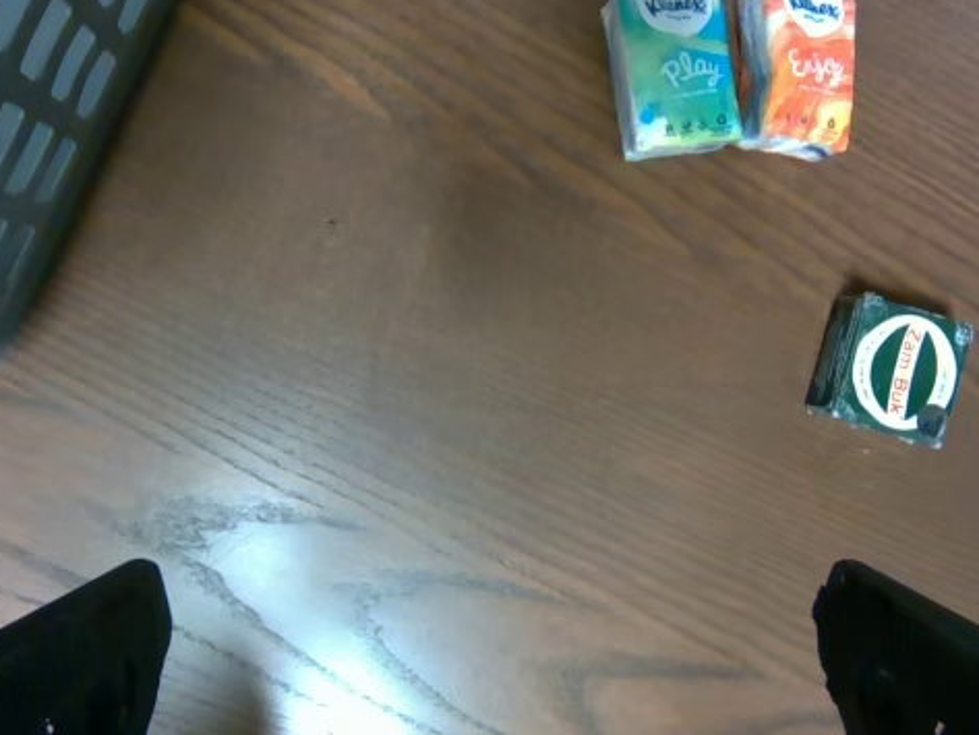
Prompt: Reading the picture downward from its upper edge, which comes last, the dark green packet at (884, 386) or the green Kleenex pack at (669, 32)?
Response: the dark green packet

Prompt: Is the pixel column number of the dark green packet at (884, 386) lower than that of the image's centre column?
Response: no

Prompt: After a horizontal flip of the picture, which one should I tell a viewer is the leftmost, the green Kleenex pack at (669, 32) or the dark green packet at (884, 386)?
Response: the dark green packet

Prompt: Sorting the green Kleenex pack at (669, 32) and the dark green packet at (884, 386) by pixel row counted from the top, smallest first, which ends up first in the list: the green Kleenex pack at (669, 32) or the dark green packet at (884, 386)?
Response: the green Kleenex pack

